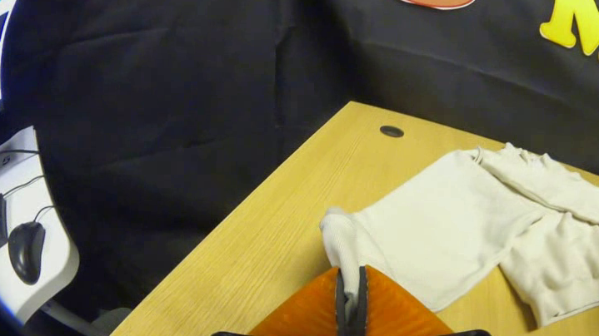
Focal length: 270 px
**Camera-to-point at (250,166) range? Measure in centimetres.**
The point at (250,166) sits about 84.2 cm away.

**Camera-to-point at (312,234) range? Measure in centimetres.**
The point at (312,234) sits about 27.9 cm away.

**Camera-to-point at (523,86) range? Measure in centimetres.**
The point at (523,86) sits about 45.3 cm away.

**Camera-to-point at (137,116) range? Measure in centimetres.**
The point at (137,116) sits about 57.3 cm away.

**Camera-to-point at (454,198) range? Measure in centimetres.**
The point at (454,198) sits about 31.3 cm away.

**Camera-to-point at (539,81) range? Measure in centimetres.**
The point at (539,81) sits about 42.2 cm away.

